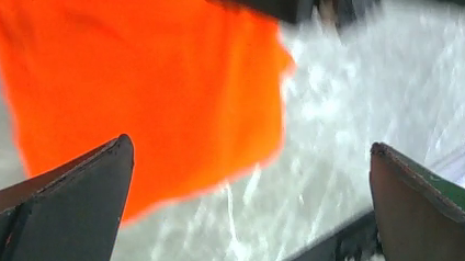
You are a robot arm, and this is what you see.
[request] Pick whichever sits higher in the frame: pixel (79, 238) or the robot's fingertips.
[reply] In the frame, the robot's fingertips appear higher than pixel (79, 238).
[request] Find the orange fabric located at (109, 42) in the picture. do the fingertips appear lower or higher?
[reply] The fingertips are lower in the picture.
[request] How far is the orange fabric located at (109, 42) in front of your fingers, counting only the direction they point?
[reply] 10.7 centimetres forward.
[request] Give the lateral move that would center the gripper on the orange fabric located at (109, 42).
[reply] Approximately 9.0 centimetres left.
